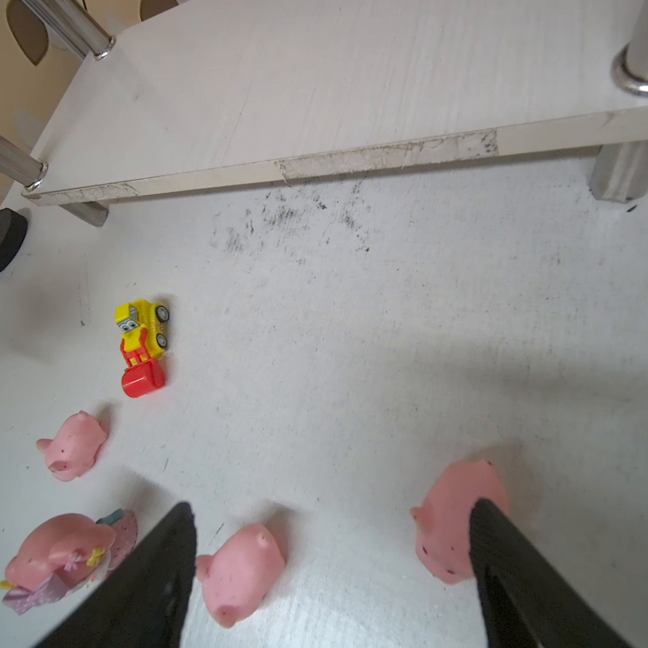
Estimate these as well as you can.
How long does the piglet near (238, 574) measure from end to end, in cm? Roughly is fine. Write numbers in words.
Four centimetres.
